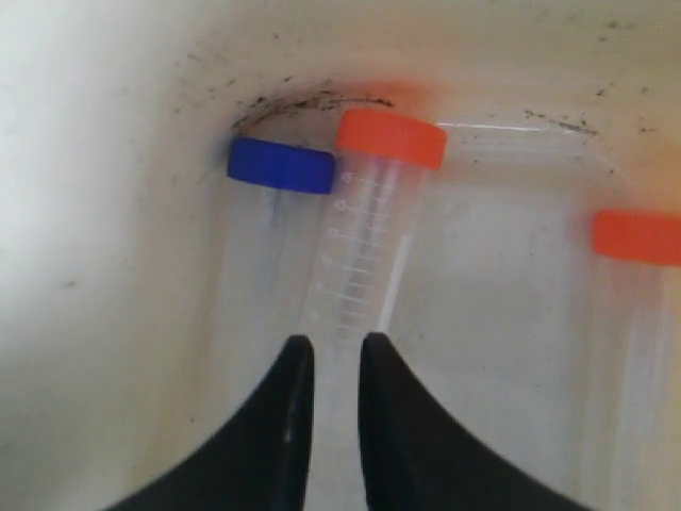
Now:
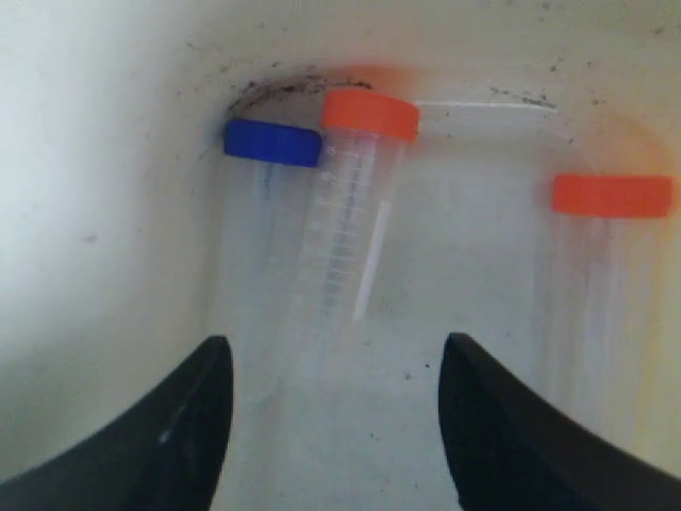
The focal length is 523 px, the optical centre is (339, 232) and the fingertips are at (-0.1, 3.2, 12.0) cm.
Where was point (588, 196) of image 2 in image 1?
[635, 238]
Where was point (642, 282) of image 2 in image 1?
out of view
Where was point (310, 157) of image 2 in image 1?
[322, 182]
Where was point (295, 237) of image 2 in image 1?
[304, 273]
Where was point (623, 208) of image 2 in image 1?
[673, 254]
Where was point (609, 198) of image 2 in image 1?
[660, 243]
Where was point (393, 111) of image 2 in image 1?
[419, 136]
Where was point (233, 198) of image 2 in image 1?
[236, 225]
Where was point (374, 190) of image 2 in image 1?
[393, 223]
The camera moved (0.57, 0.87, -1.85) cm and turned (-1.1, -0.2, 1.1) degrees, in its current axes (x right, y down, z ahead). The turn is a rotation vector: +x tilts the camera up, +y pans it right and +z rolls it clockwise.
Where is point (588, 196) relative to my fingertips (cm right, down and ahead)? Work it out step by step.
In image 1: (635, 238)
Lens distortion: small
Without the rotation = (635, 238) rotated by (1.1, 0.2, -1.1) degrees = (637, 222)
Parallax in x = 637 - 588 = 49 px
Pixels from centre = 637 - 339 = 298 px
Depth = (focal length × move right - pixels from centre × move ahead) / parallax = (523 × 0.57 - 298 × (-1.85)) / 49 = (298.11 - (-551.3)) / 49 = 849.41 / 49 = 17.3 cm
Right of the camera = (x - centre x) × depth / focal length = (588 - 339) × 17.3 / 523 = 8.2 cm
Down from the camera = (y - centre y) × depth / focal length = (196 - 232) × 17.3 / 523 = -1.2 cm
Offset = (right, down, depth) - fingertips = (8.2, -1.2, 17.3) - (-0.1, 3.2, 12.0) = (8.3, -4.4, 5.3) cm
If I closed now, would that point be between the fingertips? no
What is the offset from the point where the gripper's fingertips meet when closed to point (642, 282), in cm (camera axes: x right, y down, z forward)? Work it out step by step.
In image 1: out of view, so can't triangulate
Estimated depth ≈ 18.3 cm
Right of the camera = (x - centre x) × depth / focal length = (642 - 339) × 18.3 / 523 = 10.6 cm
Down from the camera = (y - centre y) × depth / focal length = (282 - 232) × 18.3 / 523 = 1.7 cm
Offset = (right, down, depth) - fingertips = (10.6, 1.7, 18.3) - (-0.1, 3.2, 12.0) = (10.7, -1.5, 6.3) cm
If I closed now, would that point be between the fingertips? no
